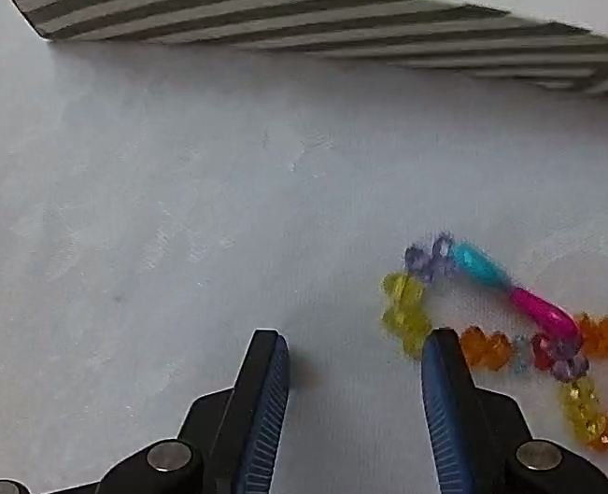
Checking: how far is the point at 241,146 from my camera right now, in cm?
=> 13.7cm.
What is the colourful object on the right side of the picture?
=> It is a string of colourful beads.
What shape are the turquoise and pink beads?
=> Long teardrops
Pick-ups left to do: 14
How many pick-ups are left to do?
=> There are 14 pick-ups left to do.
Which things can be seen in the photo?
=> Beads, a striped object, a white cloth, gripper jaws
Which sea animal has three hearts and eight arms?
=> The octopus has three hearts and eight arms.
